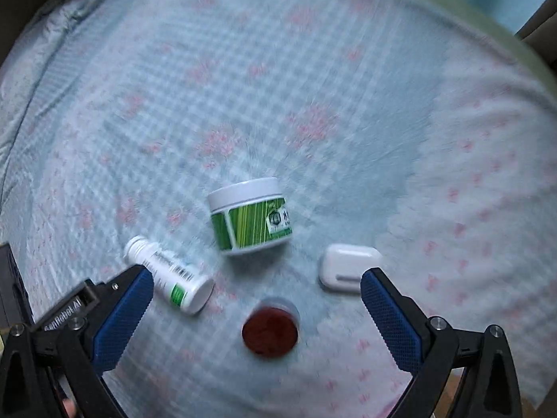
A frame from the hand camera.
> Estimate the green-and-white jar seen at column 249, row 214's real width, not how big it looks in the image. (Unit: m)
I'd estimate 0.068 m.
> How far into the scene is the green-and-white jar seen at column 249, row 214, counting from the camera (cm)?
Depth: 21.0 cm.
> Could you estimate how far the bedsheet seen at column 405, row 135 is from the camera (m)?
Maybe 0.228 m.
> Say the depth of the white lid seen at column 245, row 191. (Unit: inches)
8.4 in, roughly.
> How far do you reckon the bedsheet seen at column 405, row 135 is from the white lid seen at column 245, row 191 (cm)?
Around 18.5 cm, point to point.
